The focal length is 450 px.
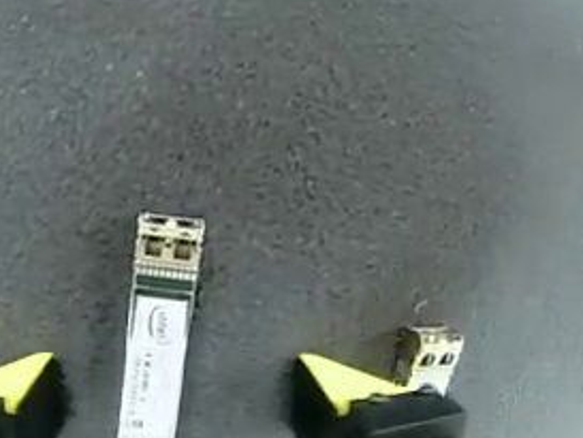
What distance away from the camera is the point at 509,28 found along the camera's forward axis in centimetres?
12.1

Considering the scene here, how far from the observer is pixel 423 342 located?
110mm

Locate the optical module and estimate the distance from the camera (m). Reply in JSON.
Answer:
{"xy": [156, 332], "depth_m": 0.092}

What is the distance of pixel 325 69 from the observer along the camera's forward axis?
0.106 meters

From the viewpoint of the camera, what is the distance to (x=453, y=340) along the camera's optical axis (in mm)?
112

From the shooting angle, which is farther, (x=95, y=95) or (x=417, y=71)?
(x=417, y=71)

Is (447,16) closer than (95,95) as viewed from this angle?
No

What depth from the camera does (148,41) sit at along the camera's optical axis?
9.4cm

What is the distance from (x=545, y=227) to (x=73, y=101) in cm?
14.1

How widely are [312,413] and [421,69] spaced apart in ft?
0.293

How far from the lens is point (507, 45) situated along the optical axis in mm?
121

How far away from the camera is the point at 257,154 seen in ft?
0.337

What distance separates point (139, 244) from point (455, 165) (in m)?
0.084

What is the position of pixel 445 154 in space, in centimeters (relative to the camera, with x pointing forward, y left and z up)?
(11.6, -4.2, 1.6)

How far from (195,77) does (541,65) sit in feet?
0.364

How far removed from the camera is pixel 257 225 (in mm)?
104

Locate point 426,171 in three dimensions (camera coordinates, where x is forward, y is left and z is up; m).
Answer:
(0.115, -0.036, 0.012)
